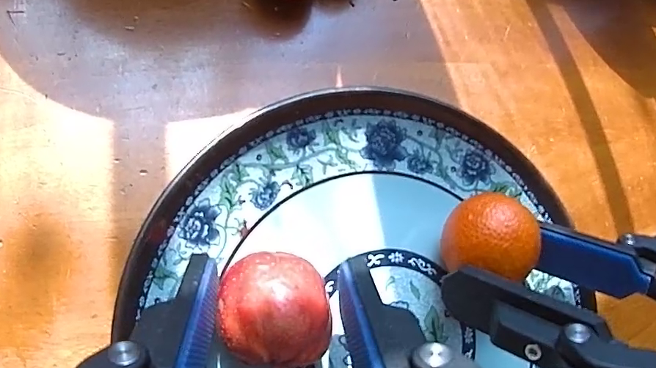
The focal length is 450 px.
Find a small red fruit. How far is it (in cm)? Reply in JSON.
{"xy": [271, 306], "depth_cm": 9.9}
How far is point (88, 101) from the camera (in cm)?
15.8
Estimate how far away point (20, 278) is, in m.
0.128
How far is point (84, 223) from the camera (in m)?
0.140
